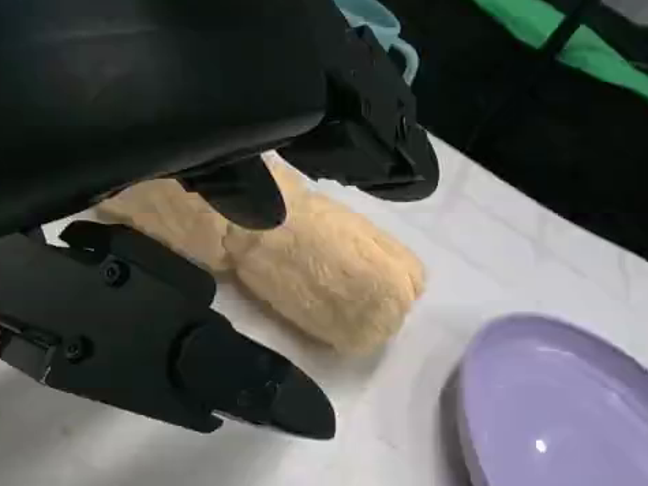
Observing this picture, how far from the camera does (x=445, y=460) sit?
244 mm

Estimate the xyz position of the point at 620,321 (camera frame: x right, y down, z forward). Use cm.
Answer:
(24.1, 6.4, 42.8)

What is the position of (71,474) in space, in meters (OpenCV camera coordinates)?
(-0.083, 0.076, 0.174)

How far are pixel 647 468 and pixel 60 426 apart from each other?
302mm

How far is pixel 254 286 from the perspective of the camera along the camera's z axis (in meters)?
0.253

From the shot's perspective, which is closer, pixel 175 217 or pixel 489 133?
pixel 175 217

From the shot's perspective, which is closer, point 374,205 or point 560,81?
point 374,205

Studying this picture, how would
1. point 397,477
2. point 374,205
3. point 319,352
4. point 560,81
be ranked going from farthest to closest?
point 560,81, point 374,205, point 319,352, point 397,477

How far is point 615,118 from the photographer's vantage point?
0.800 metres

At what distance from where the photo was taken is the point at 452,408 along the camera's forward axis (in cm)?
27.1

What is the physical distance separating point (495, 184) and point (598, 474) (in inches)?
12.40

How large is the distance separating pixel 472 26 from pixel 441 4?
0.073 meters

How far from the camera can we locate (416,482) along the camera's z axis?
22.9cm

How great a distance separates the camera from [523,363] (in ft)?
1.018

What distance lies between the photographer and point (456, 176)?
1.643 ft

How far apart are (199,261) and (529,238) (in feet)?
1.056

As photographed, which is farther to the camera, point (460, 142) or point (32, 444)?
point (460, 142)

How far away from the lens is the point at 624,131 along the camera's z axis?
0.799m

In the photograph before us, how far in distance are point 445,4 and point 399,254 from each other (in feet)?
2.667

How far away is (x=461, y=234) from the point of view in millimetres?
420

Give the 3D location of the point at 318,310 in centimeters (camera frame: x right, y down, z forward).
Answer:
(-0.2, 3.0, 24.0)

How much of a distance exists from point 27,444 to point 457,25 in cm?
91.5

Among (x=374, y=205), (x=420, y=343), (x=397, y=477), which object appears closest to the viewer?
(x=397, y=477)
